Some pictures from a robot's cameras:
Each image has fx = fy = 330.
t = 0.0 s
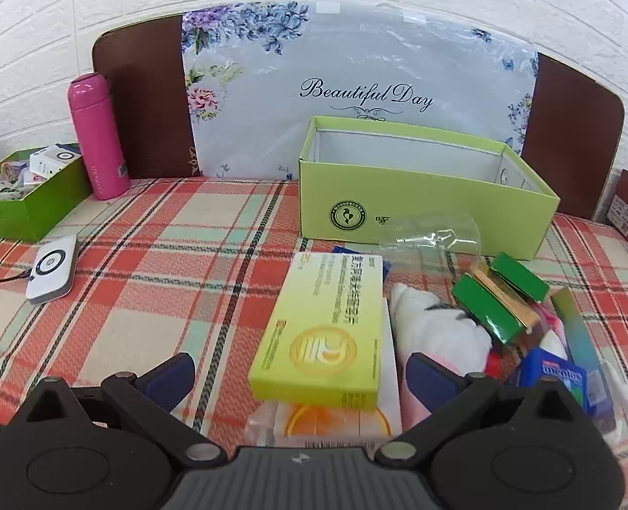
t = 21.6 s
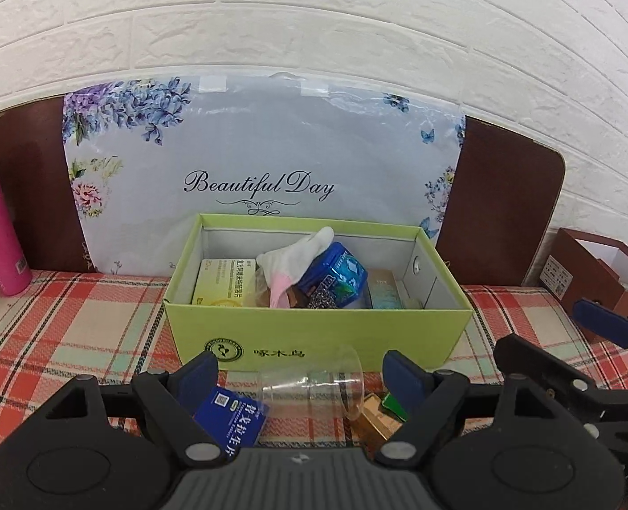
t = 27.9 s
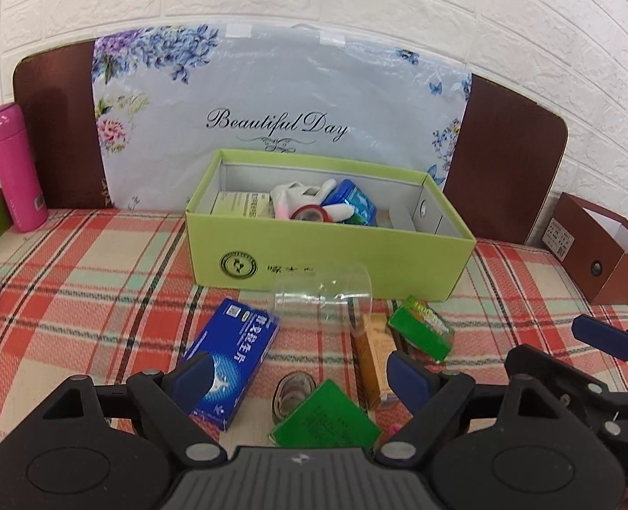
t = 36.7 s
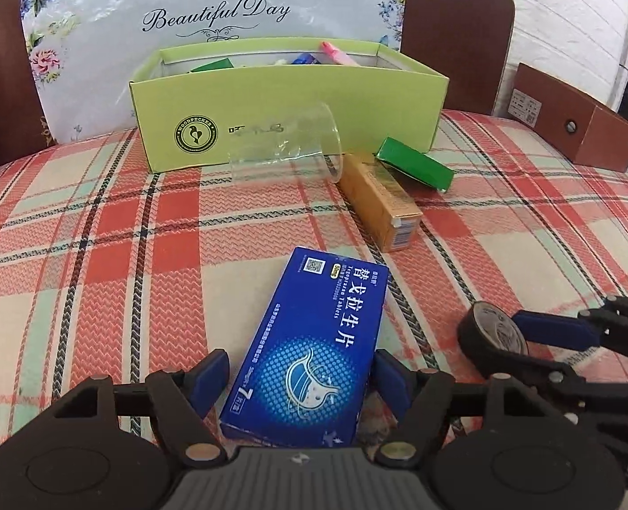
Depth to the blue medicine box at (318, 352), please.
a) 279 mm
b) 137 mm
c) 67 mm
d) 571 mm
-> b)
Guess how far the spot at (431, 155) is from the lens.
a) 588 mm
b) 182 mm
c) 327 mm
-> c)
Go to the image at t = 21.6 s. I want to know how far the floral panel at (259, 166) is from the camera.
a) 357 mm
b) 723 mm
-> a)
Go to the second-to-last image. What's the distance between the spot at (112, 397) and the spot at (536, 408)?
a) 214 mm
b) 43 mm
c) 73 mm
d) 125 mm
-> d)
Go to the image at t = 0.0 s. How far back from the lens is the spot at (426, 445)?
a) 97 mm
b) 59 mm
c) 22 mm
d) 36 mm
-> b)
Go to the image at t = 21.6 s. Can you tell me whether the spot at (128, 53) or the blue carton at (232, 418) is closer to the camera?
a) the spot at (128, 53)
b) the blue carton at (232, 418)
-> b)
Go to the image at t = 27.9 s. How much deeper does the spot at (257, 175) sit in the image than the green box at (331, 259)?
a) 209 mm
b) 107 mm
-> b)
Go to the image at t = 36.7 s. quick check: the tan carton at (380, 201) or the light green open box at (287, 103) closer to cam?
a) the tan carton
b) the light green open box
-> a)
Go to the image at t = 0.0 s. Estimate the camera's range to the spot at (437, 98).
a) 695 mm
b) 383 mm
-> b)
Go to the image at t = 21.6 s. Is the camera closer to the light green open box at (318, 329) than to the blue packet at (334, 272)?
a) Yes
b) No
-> a)
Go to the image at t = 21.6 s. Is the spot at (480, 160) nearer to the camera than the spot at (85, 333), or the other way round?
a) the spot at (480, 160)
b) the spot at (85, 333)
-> b)
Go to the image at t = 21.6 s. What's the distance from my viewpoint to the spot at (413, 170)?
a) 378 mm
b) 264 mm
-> a)
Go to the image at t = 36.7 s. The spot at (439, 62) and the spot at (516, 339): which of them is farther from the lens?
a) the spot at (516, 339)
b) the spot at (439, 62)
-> b)
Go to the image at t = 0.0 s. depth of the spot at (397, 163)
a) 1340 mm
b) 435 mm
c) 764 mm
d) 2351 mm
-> b)
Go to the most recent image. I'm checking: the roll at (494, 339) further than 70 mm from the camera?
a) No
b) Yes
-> b)
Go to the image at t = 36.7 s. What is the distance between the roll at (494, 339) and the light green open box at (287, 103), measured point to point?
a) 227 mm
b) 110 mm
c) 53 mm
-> a)
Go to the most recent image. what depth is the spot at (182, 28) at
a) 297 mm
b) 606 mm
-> a)
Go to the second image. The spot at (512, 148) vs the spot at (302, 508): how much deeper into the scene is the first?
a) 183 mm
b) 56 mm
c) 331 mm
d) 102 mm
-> c)
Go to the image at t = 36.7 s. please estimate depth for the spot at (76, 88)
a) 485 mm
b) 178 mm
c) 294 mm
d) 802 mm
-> c)
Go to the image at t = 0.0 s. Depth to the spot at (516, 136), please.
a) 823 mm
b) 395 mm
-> b)
